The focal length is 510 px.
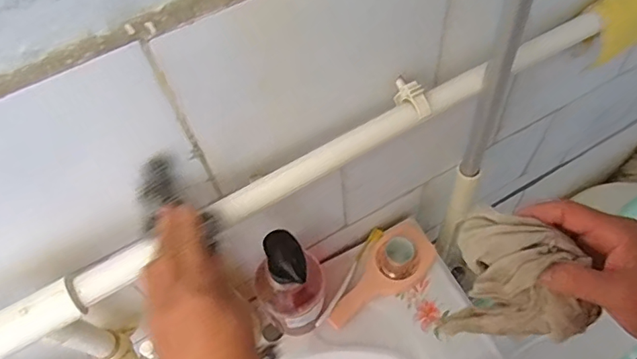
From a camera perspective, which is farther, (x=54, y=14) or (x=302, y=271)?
(x=302, y=271)

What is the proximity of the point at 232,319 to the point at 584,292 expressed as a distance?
0.240m

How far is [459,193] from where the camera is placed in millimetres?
685

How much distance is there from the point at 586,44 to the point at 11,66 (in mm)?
569

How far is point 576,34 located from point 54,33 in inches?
20.49

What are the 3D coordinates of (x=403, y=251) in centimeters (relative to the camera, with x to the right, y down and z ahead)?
(11.5, 9.8, 68.3)

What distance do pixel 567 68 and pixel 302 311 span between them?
18.30 inches

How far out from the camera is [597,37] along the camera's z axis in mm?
566

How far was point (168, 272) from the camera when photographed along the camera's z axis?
36.3cm

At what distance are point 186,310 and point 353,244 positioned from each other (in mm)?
406

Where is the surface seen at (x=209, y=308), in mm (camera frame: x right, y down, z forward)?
(-74, 87, 348)

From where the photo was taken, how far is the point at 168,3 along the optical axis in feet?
1.077

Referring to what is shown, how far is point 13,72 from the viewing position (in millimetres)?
309

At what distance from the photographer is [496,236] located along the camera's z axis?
0.354m

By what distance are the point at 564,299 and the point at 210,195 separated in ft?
1.010

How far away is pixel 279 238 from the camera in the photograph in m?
0.480

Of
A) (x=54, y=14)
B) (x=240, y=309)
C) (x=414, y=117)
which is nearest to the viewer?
(x=54, y=14)

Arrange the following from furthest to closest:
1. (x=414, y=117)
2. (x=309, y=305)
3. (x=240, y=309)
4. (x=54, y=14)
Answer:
(x=309, y=305) → (x=414, y=117) → (x=240, y=309) → (x=54, y=14)

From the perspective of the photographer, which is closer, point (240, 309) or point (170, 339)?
point (170, 339)

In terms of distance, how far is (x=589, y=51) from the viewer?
1.916ft

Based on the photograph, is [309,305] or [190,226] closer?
[190,226]

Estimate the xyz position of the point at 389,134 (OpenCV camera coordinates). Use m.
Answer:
(0.067, -0.042, 0.477)

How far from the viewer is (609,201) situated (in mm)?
1223
